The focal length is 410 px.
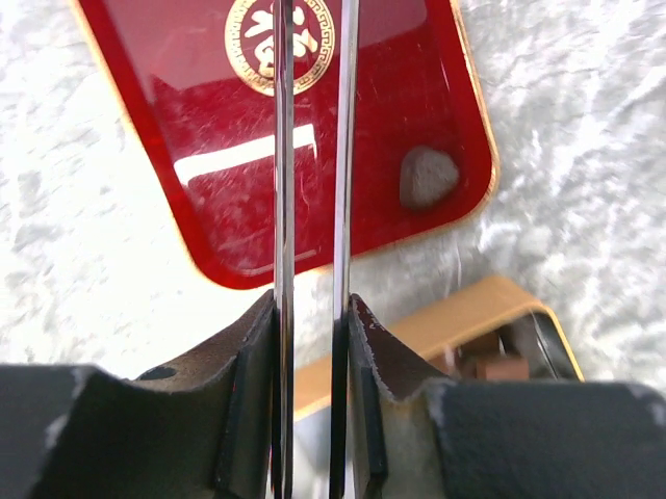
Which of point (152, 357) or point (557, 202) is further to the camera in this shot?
point (152, 357)

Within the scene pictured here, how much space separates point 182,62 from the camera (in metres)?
0.210

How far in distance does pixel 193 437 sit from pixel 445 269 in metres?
0.200

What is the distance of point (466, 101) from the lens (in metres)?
0.201

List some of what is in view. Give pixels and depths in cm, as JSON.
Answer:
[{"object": "gold tin", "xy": [446, 322], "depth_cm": 21.2}, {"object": "red tray", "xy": [186, 208], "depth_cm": 22.2}]

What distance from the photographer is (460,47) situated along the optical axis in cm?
19.0

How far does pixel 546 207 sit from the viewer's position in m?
0.225

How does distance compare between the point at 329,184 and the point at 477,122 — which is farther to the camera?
the point at 329,184

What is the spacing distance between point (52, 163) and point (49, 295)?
0.080 m

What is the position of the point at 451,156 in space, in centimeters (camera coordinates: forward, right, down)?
(21.6, 6.4, -5.1)

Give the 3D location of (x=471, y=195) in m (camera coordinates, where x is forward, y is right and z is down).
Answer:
(0.210, 0.073, -0.029)

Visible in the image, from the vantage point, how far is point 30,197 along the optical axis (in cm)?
23.1

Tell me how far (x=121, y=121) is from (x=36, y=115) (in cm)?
4.7

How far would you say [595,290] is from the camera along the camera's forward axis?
236mm

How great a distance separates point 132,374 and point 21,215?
0.115 m

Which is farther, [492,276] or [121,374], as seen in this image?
[121,374]

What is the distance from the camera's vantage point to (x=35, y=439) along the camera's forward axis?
31mm

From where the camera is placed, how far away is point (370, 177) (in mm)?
221
